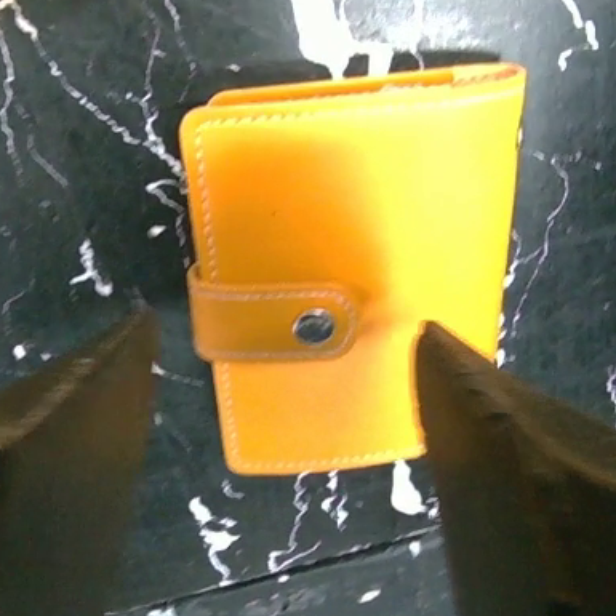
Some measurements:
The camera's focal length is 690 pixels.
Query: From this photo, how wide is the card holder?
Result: 0.076 metres
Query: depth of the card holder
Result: 0.149 metres
